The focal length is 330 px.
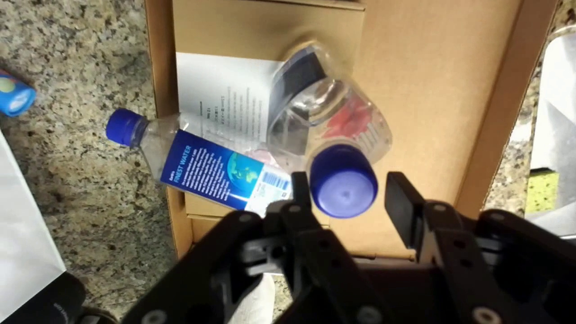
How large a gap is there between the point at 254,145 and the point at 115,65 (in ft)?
0.533

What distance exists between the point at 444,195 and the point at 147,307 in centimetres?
36.9

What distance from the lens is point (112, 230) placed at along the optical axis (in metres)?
0.430

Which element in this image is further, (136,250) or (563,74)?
(136,250)

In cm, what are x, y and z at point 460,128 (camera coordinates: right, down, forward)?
(17.8, -3.6, 34.5)

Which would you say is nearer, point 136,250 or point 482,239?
point 482,239

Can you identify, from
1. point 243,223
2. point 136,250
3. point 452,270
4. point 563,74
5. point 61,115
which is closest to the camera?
point 452,270

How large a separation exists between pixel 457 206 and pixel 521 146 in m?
0.092

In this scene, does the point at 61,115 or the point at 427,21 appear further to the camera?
the point at 61,115

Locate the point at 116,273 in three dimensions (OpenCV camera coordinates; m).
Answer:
(-0.244, 0.156, 0.464)

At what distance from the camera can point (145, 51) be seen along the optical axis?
12.96 inches

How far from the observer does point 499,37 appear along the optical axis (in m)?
0.305

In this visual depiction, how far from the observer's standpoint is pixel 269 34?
11.48 inches

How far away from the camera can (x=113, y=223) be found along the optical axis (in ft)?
1.396

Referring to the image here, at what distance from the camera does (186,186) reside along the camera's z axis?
279 millimetres

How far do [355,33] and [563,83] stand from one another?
0.718 ft

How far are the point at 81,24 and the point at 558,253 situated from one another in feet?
1.286

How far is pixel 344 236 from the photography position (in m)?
0.412

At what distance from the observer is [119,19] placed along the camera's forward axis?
0.316 meters

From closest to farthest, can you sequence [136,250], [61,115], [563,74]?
[563,74], [61,115], [136,250]

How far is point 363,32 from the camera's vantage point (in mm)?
309

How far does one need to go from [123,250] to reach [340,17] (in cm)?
39.7

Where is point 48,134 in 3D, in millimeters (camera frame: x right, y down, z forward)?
(-272, -31, 372)
